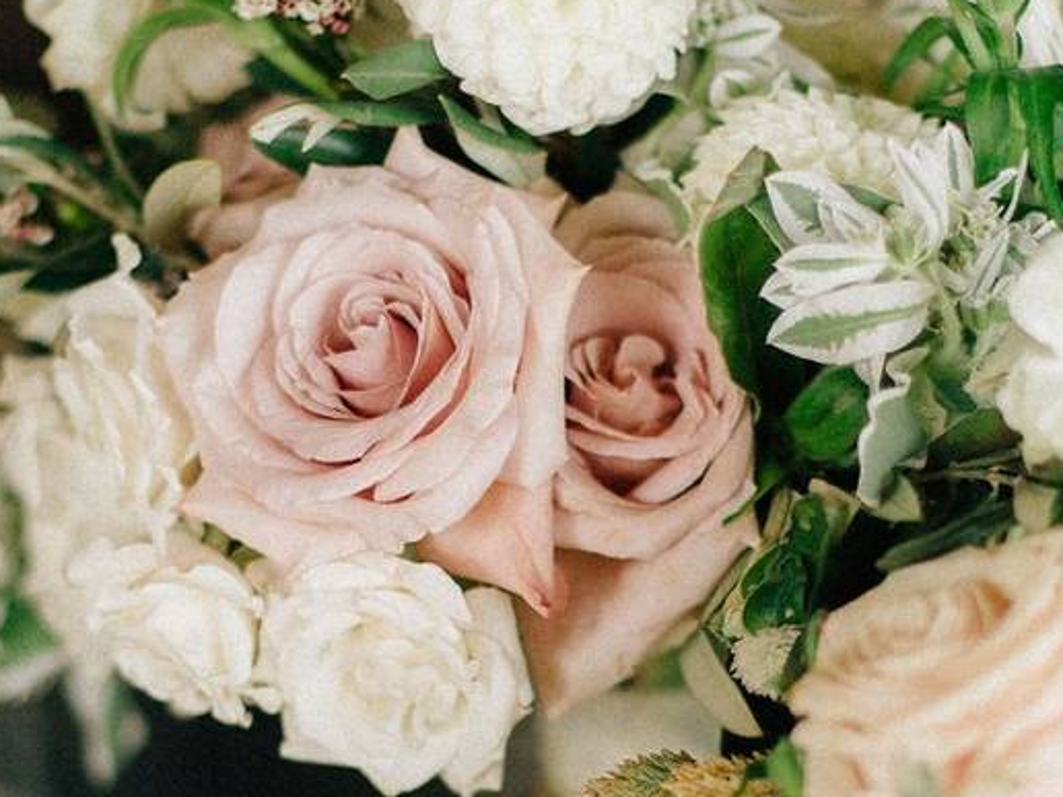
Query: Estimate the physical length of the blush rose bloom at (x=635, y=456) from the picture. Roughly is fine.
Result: 84 mm
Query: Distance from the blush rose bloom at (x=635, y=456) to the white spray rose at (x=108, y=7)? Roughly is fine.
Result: 139 mm
